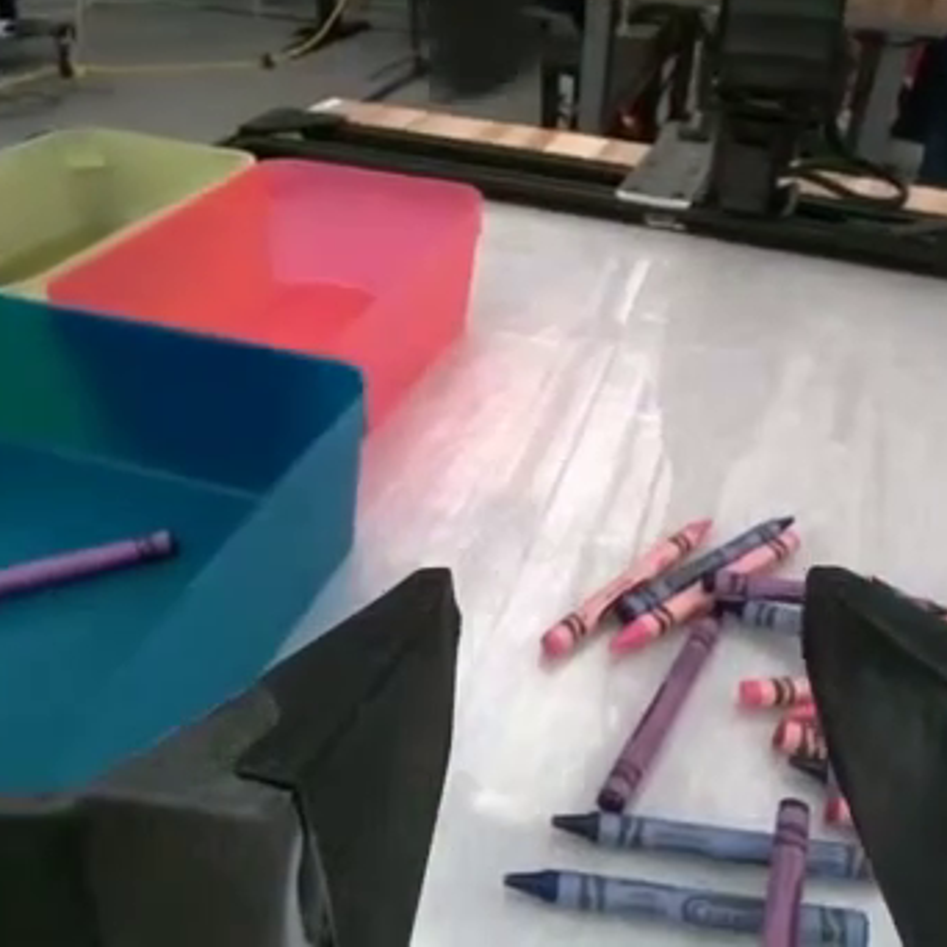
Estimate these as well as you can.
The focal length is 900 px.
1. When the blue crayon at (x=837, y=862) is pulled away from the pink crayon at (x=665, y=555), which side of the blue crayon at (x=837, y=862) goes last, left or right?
left
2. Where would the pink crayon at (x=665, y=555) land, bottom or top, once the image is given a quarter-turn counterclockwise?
top
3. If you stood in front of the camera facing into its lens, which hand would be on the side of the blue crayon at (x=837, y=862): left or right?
left
